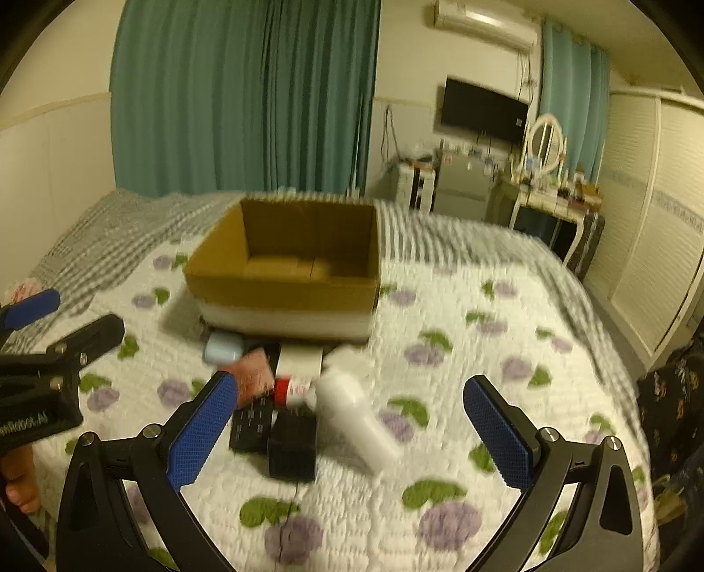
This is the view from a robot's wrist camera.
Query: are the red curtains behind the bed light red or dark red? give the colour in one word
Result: Teal
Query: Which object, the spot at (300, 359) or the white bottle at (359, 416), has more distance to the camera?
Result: spot at (300, 359)
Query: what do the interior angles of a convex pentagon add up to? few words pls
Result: 540 degrees
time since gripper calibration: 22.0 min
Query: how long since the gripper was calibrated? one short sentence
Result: It was calibrated 22.0 min ago.
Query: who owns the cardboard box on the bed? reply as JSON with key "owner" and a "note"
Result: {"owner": null, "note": "can't tell from the photo"}
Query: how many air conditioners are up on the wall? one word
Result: One
